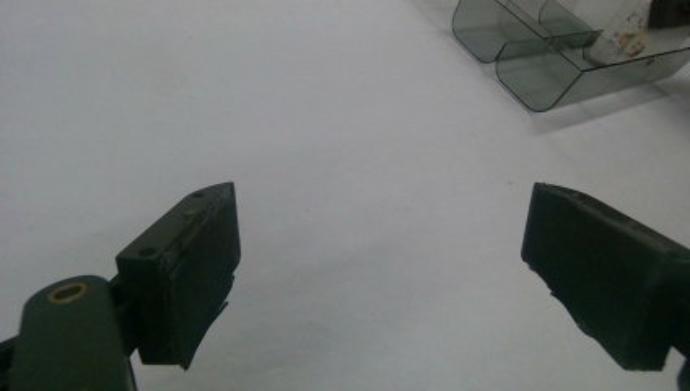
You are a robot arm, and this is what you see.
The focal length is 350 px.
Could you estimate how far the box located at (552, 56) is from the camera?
24.0cm

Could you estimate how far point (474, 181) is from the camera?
21.4cm

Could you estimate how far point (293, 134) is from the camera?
20.7cm

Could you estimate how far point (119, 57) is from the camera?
21.4cm

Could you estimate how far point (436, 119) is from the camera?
24.1cm

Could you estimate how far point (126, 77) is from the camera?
20.6cm

